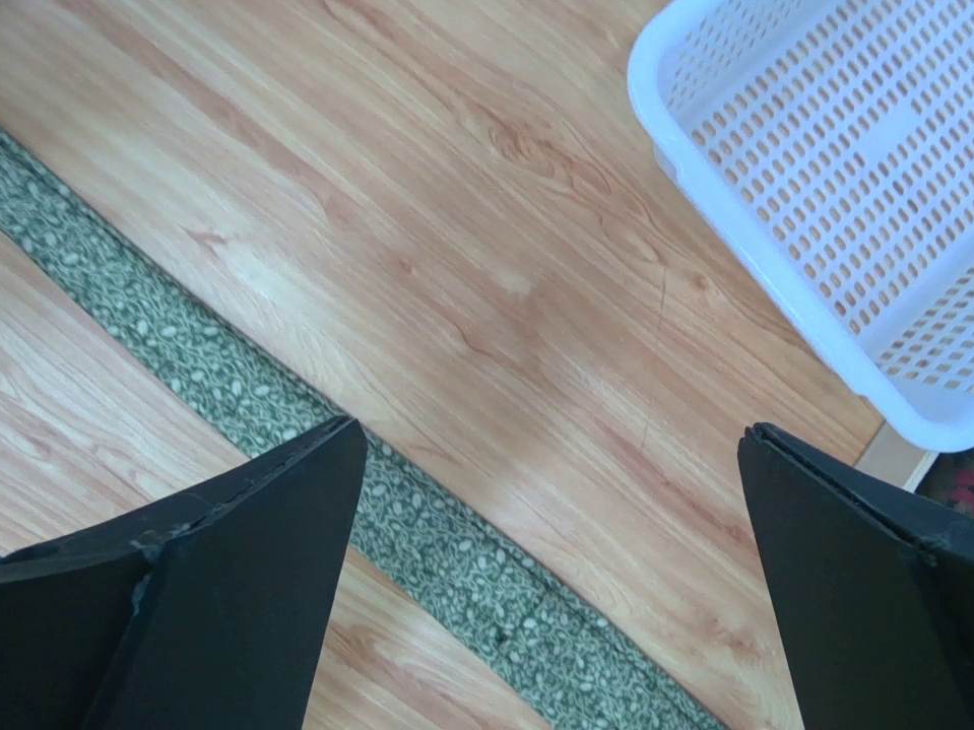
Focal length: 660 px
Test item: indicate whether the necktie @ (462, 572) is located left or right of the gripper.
To bring the tool in line with the necktie @ (462, 572), nudge it left.
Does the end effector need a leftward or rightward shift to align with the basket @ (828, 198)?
Relative to the gripper, the basket @ (828, 198) is on the right.
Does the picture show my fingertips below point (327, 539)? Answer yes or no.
No.
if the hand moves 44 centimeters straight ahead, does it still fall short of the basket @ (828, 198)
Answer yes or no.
no
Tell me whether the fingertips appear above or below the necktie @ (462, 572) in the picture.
In the picture, the fingertips are above the necktie @ (462, 572).
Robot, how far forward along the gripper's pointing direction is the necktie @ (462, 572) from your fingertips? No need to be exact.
Looking down the gripper's axis, the fingertips are behind the necktie @ (462, 572) by 7 centimeters.
